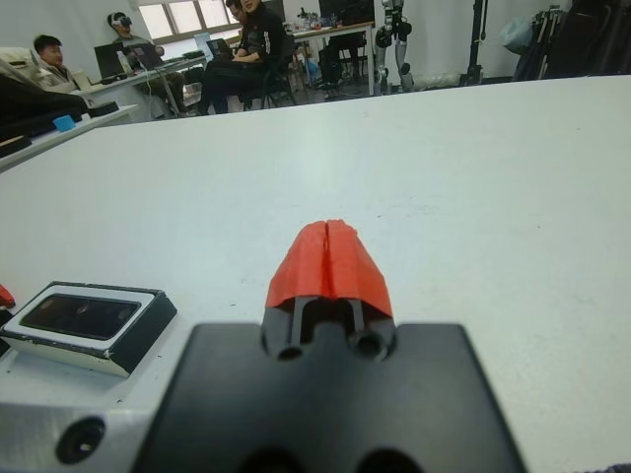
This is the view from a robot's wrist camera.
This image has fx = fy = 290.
Is the box @ column 90, row 320 nearer to the camera than the surface at column 36, row 39, or the other way round? Tell me briefly.
Answer:
Should be the box @ column 90, row 320.
Which has the larger depth value, the surface at column 466, row 226 or the surface at column 296, row 16? Tell me briefly.
Answer:
The surface at column 296, row 16 is more distant.
The surface at column 228, row 169 closer than the surface at column 28, row 369?
Answer:
no
Need depth of the surface at column 521, row 116 from the camera. I need it in meters. Tell me briefly.
Answer:
That's 0.381 metres.
dist the surface at column 228, row 169 to the box @ column 90, row 320, in meters? Tell me briefly.
Answer:
Around 0.270 metres, point to point.
For this image, is the surface at column 234, row 93 less than 1 metre away from the camera?
Answer:
no
